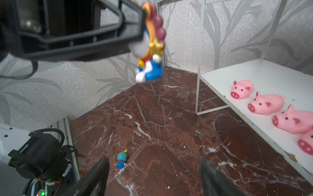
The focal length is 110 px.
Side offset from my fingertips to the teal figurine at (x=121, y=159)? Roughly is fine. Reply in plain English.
It comes to 9 cm to the left.
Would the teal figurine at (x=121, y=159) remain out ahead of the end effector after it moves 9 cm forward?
Yes
